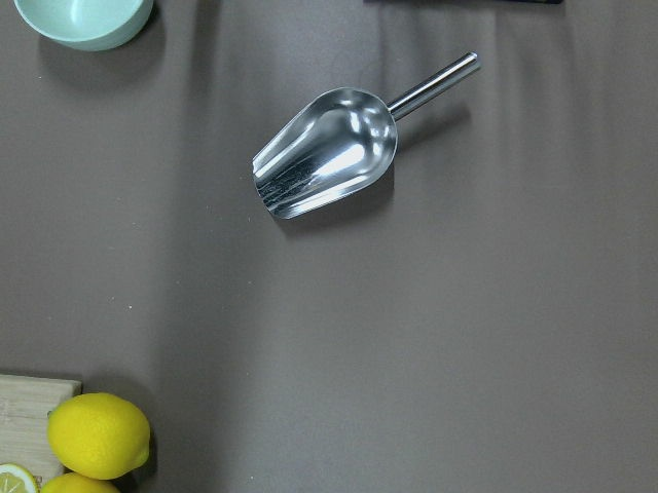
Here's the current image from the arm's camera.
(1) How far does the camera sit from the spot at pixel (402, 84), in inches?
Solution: 19.2 inches
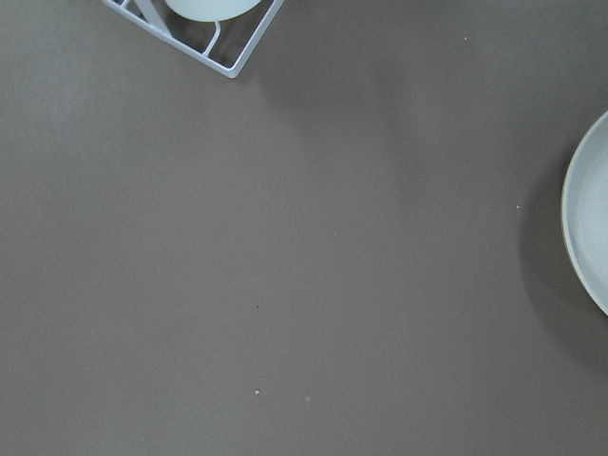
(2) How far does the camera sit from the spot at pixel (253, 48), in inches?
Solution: 14.0 inches
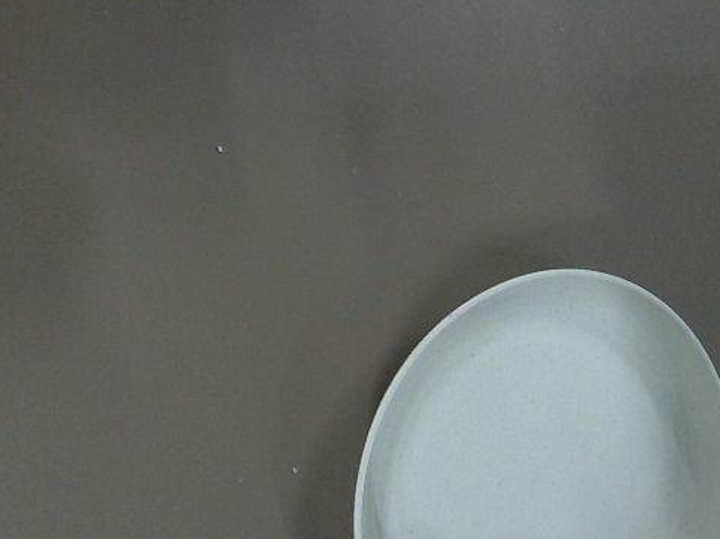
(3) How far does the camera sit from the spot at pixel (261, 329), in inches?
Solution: 11.3 inches
